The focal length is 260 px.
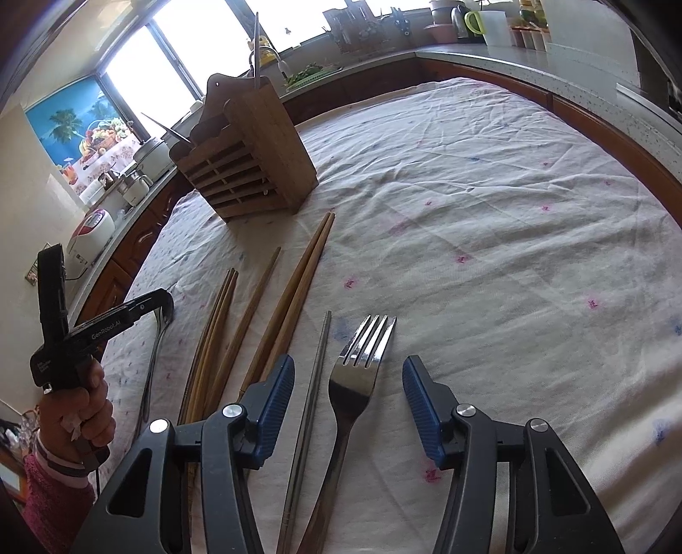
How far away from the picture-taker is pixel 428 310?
0.140 meters

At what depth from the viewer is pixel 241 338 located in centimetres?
18.4

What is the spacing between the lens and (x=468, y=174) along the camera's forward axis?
7.63 inches

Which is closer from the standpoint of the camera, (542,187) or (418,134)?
(542,187)

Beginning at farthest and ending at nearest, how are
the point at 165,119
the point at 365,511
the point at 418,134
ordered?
the point at 165,119, the point at 418,134, the point at 365,511

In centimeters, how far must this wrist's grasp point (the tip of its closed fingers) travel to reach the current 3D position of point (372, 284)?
5.8

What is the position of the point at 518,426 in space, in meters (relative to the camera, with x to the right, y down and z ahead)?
(0.060, 0.047, 0.069)

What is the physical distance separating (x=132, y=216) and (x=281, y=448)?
133.8 cm

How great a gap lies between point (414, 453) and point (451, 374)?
0.135 ft

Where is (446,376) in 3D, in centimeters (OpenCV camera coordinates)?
(4.8, 4.0, 11.5)

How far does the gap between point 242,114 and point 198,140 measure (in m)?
0.072

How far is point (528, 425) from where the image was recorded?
2.51 inches

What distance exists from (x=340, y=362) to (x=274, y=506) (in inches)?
3.60

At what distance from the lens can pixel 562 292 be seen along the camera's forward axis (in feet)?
0.357

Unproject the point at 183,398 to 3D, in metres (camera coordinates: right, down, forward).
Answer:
(-0.133, 0.087, 0.171)

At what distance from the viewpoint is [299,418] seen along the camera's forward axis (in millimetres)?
131

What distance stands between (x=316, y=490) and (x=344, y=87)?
1322 mm

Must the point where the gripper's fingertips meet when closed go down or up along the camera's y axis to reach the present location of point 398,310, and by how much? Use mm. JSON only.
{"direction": "up", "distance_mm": 26}

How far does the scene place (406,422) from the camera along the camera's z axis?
109 millimetres

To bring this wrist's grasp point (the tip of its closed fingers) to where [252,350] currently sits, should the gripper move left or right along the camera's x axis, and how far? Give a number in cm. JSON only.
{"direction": "left", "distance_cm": 6.7}

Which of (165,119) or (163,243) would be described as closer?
(163,243)

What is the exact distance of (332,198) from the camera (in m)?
0.247

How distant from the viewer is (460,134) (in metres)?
0.240

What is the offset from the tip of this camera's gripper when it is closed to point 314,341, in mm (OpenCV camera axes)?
(-21, -6, 29)

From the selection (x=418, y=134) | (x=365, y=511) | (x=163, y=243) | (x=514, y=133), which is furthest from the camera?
(x=163, y=243)

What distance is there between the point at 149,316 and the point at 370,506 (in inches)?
13.51
